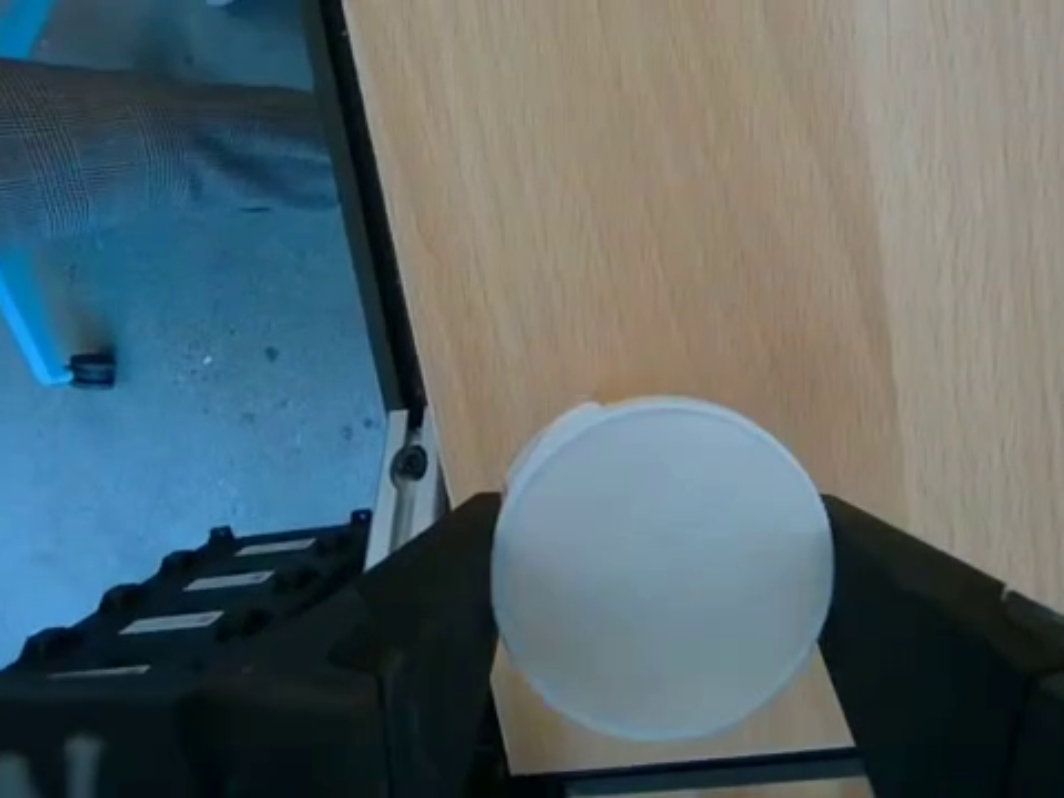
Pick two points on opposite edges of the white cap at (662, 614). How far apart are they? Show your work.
Real size ~ 4.5 cm
Edge pixels: (662, 397), (662, 739)
Size in pixels = 739 - 397 = 342 px
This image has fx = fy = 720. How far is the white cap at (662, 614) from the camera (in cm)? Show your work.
Depth = focal length * real size / size in pixels = 720 * 4.5 / 342 = 9.5 cm
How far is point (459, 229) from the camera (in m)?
0.173
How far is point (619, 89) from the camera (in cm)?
16.2
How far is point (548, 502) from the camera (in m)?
0.090
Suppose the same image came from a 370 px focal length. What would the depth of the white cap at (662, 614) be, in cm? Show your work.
Depth = focal length * real size / size in pixels = 370 * 4.5 / 342 = 4.9 cm
